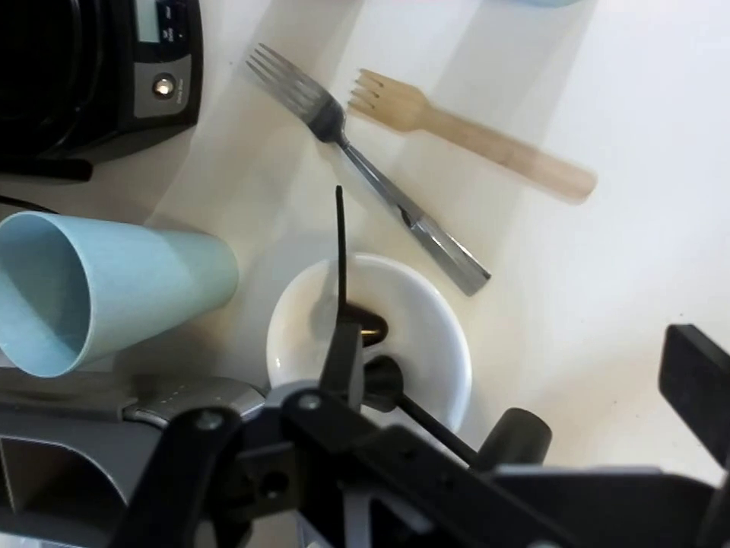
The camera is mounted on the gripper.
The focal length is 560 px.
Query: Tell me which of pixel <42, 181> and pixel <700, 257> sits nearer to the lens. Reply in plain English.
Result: Comparing pixel <42, 181> and pixel <700, 257>, the smaller distance from the camera belongs to pixel <700, 257>.
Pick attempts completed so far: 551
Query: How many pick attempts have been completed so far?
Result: So far, 551 pick attempts have been completed.
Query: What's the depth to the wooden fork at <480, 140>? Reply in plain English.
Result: The z-distance from the camera to the wooden fork at <480, 140> is 31.3 cm.
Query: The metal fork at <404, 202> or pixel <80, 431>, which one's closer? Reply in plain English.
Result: From the camera's viewpoint, the closer of pixel <80, 431> and the metal fork at <404, 202> is pixel <80, 431>.
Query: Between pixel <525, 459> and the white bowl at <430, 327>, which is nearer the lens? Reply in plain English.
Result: Of the white bowl at <430, 327> and pixel <525, 459>, nearest the camera position is pixel <525, 459>.
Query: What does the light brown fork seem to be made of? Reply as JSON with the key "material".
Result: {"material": "wood"}
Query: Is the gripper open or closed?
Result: Open
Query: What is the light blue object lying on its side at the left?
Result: A cup
